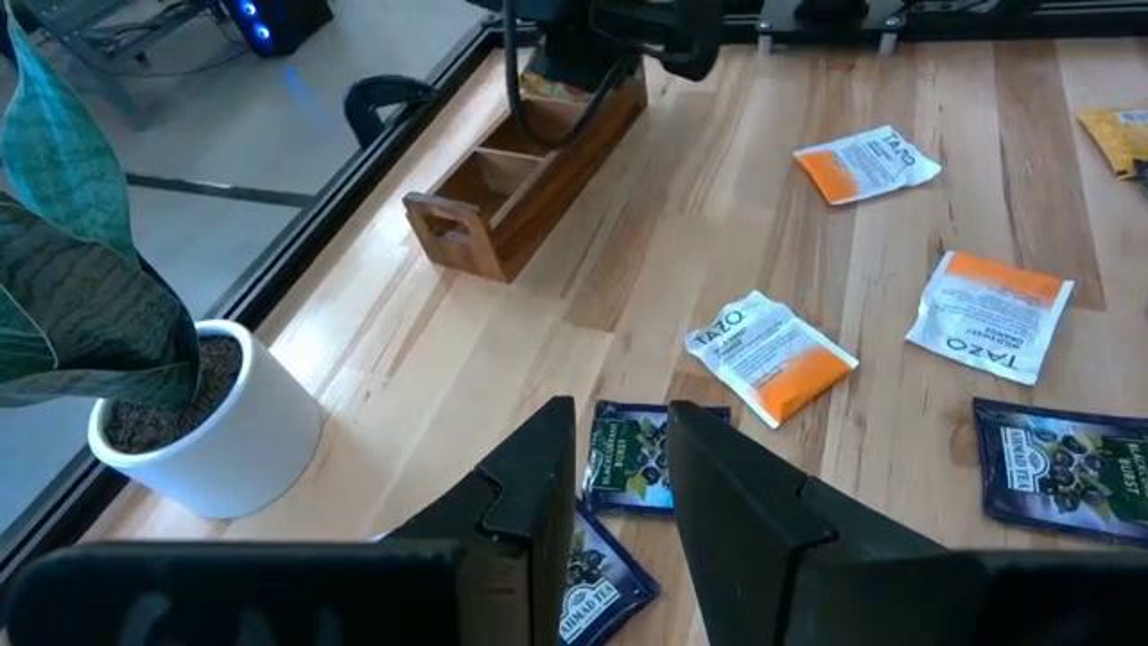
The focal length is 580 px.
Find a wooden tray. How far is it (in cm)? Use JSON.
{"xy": [512, 178], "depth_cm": 45.6}
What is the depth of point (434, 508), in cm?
6.4
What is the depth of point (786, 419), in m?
0.314
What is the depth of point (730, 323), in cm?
36.0
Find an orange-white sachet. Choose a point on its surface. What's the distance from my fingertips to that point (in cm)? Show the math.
Where the fingertips would meet: pixel (631, 429), depth ≈ 11.0 cm
Orange-white sachet: pixel (775, 359), depth ≈ 33.6 cm
Forward = object depth − fingertip depth = 33.6 − 11.0 = 22.6 cm
Right of the fingertips ≈ 10.4 cm
Down from the fingertips ≈ -0.1 cm
Straight-line distance = √(forward² + right² + down²) = √(22.6² + 10.4² + (-0.1)²) = 24.9 cm
